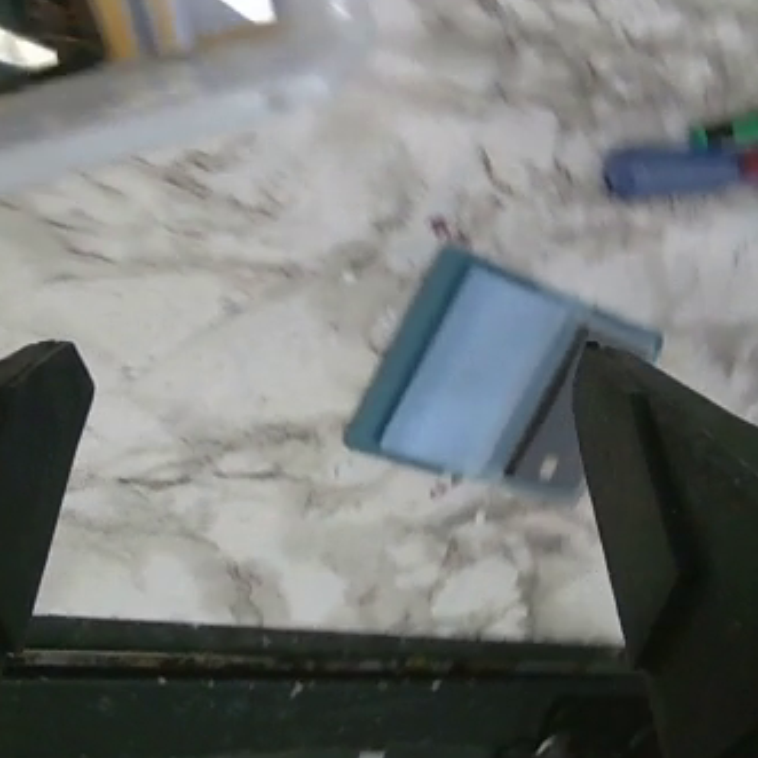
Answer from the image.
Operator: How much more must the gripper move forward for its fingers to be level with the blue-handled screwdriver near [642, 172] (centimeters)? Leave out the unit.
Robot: 21.2
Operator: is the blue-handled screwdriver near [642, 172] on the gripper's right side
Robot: yes
